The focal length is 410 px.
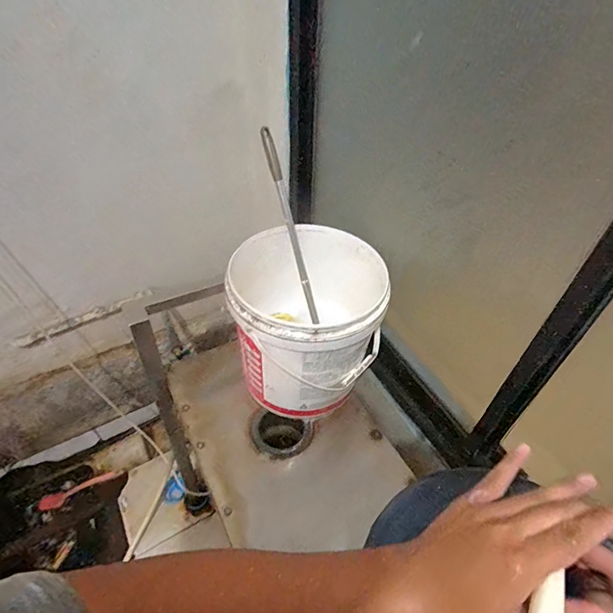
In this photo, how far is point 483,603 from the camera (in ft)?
0.949

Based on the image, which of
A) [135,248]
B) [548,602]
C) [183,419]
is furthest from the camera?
[135,248]

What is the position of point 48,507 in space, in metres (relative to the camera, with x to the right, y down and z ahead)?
(-0.920, 0.719, 1.457)

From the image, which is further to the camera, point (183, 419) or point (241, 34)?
point (241, 34)

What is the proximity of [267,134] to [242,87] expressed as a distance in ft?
1.409

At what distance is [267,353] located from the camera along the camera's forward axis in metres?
0.738

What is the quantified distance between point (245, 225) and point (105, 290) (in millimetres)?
473

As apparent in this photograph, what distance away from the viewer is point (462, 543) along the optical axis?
30.7 cm

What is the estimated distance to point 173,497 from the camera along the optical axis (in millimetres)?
1417

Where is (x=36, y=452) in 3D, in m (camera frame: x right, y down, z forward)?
(-0.911, 0.492, 1.379)

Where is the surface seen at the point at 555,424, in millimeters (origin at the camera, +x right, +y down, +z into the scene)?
(479, 226, 784)

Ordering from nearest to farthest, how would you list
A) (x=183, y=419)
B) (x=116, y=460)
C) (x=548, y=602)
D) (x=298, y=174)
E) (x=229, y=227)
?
(x=548, y=602) < (x=183, y=419) < (x=298, y=174) < (x=229, y=227) < (x=116, y=460)

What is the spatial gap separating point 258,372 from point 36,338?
0.747 metres

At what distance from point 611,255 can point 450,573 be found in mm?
369

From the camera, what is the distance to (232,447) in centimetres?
81.3

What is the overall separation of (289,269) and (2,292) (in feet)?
2.537

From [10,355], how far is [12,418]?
0.222 m

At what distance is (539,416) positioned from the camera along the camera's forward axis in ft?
2.621

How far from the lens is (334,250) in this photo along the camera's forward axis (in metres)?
0.878

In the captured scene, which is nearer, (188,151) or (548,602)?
(548,602)

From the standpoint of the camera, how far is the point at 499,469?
0.355 metres

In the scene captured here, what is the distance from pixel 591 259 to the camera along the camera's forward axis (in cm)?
46.4
